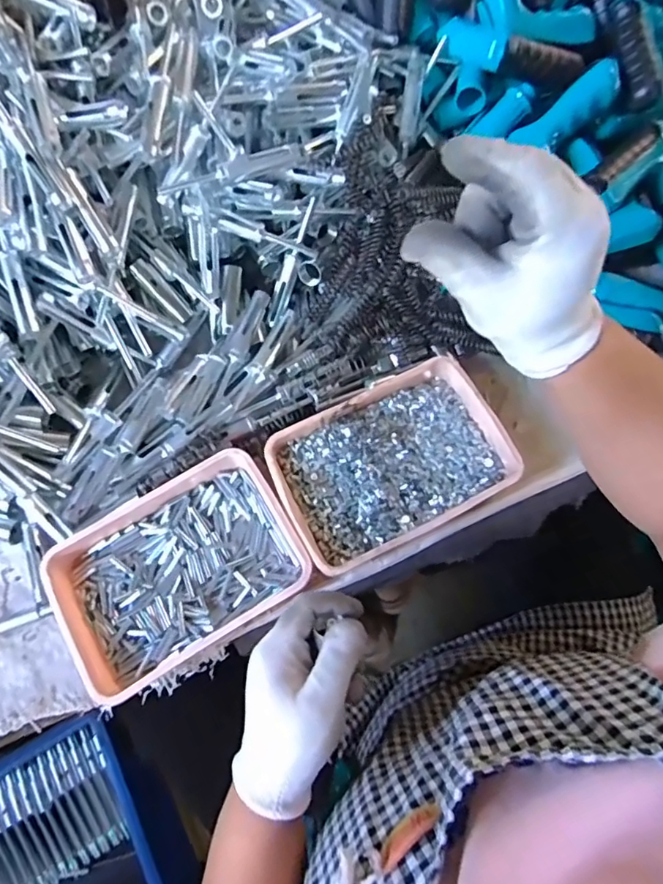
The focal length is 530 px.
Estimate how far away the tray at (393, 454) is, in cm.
48.1
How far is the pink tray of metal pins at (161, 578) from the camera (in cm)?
46.0
